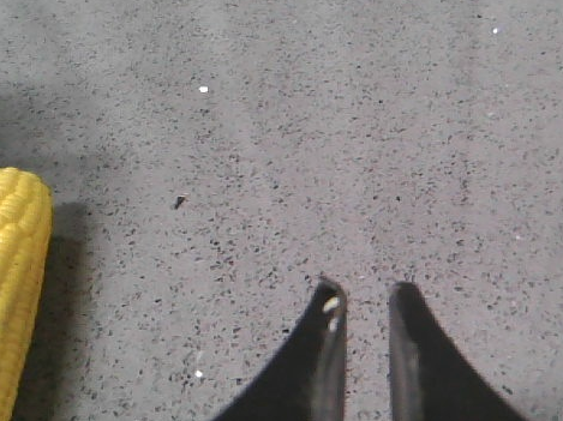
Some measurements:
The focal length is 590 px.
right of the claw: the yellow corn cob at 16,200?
No.
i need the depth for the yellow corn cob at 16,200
25.1 centimetres.
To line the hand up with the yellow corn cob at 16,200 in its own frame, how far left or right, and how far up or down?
Left: 14.8 centimetres, down: 3.2 centimetres.
